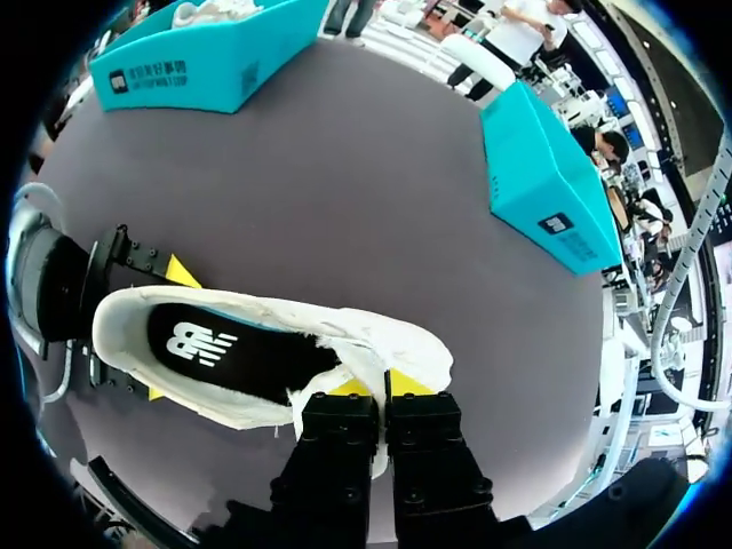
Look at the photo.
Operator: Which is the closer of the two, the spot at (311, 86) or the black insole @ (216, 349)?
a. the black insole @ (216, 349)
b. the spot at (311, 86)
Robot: a
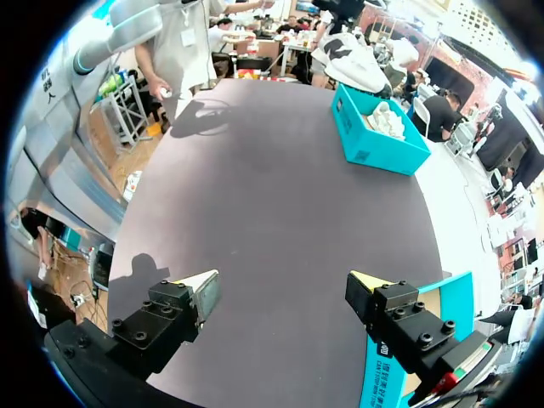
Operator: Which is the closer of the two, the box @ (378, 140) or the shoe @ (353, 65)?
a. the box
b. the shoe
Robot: b
